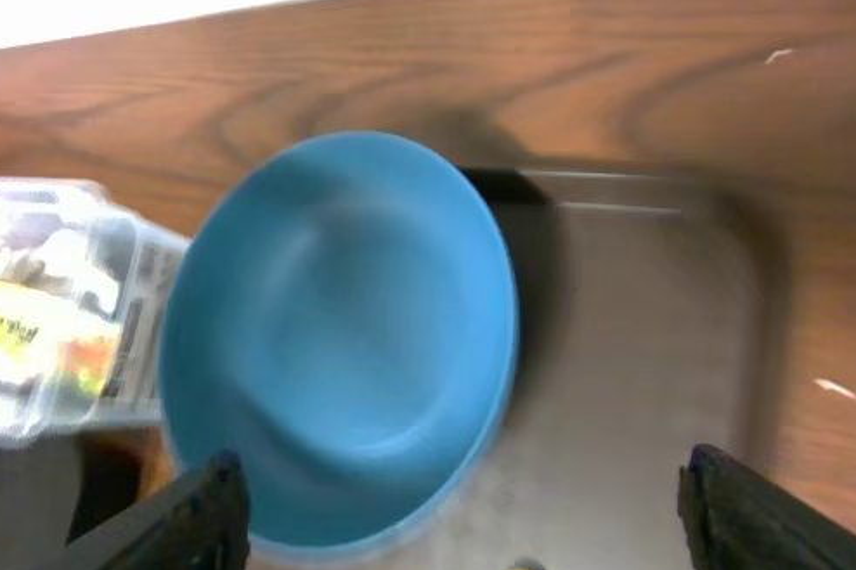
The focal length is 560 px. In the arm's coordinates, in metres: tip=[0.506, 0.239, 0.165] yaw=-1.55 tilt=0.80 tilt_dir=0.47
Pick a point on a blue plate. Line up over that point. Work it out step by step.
Blue plate: at (338, 356)
Spot straight below the gripper: (615, 467)
Gap right in the picture: about -0.146 m
Gap up in the picture: about 0.058 m
Picture right, in the arm's axes = (cos(yaw), sin(yaw)) = (cos(-1.55), sin(-1.55)) = (0.021, -1.000)
Picture up, in the arm's axes = (-sin(yaw), cos(yaw)) = (1.000, 0.021)
Move = gap right * picture right + gap up * picture up = -0.146 * (0.021, -1.000) + 0.058 * (1.000, 0.021) = (0.055, 0.147) m
Goal = tip + move = (0.506, 0.239) + (0.055, 0.147) = (0.561, 0.386) m
Distance to move = sqrt(0.055^2 + 0.147^2) = 0.157 m
Lined up before the move (within 0.02 m)? 0.157 >= 0.02, so no
